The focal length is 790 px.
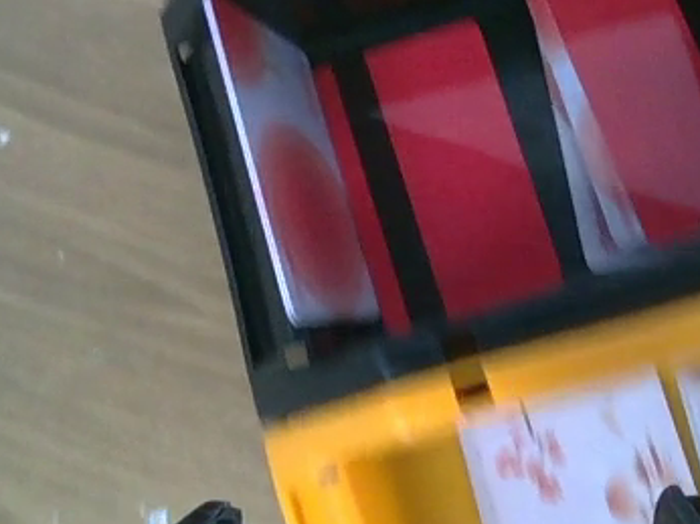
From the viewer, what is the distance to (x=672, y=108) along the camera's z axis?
8.70 inches

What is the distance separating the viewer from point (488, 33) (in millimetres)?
240

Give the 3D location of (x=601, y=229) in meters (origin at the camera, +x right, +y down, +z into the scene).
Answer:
(0.073, -0.009, 0.223)

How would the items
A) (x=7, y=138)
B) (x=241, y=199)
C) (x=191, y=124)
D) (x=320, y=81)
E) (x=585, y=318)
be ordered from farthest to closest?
1. (x=7, y=138)
2. (x=320, y=81)
3. (x=191, y=124)
4. (x=241, y=199)
5. (x=585, y=318)

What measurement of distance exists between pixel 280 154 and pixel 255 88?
0.060 ft

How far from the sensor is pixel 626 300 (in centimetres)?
15.5

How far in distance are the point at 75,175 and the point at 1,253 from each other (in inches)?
1.33

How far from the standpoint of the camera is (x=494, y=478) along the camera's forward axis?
216 millimetres

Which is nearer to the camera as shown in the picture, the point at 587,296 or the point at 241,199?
the point at 587,296

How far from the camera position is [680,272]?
155 millimetres

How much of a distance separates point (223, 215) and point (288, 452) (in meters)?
0.064

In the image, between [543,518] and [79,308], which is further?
[79,308]

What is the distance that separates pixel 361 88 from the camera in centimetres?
24.4

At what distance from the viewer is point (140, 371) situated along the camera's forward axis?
0.817ft

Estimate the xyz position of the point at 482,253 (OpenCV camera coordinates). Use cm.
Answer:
(3.9, -0.2, 23.0)

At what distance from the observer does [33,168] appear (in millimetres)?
264

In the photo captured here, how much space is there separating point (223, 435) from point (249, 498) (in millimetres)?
20

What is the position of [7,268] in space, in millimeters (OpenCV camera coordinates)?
(-106, 2, 261)

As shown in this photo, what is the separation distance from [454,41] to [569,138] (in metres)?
0.047

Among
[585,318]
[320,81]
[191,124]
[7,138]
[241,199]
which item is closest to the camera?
[585,318]

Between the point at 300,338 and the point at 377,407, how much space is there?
3.3cm

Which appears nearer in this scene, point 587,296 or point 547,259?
point 587,296

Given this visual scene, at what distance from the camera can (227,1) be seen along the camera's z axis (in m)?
0.211
